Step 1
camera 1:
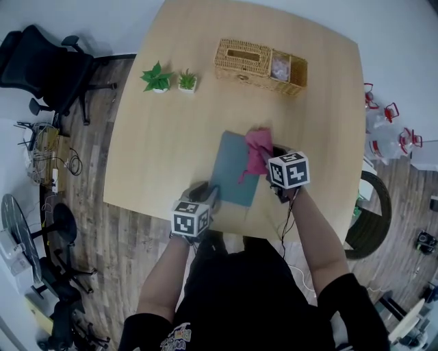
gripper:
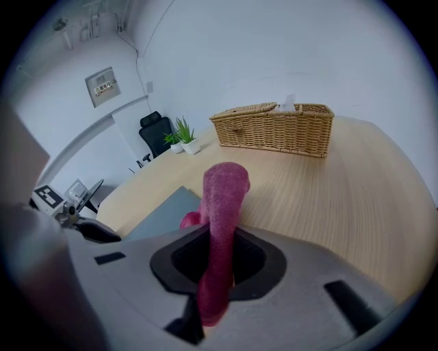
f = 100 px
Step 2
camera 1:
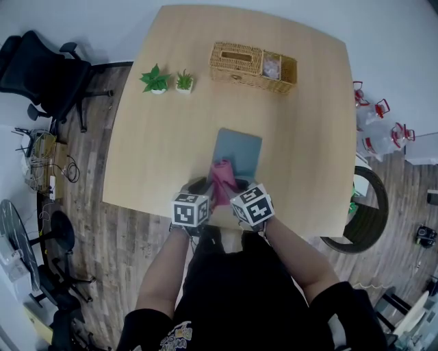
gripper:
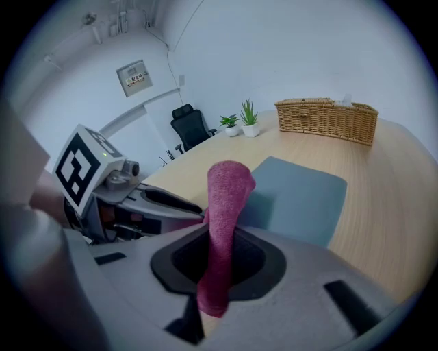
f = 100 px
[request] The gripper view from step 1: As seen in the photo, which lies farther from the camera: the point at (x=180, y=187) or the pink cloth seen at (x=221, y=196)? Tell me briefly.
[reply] My answer is the point at (x=180, y=187).
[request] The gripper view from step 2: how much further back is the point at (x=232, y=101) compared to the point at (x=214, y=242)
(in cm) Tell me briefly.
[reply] Approximately 94.0 centimeters.
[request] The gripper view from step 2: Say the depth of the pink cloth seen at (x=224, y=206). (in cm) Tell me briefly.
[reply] I'd estimate 9.2 centimeters.
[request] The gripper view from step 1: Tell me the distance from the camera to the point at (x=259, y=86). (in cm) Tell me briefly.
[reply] Close to 53.9 centimeters.
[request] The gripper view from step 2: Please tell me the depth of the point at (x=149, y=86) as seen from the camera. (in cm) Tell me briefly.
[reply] The camera is 122.5 centimeters from the point at (x=149, y=86).
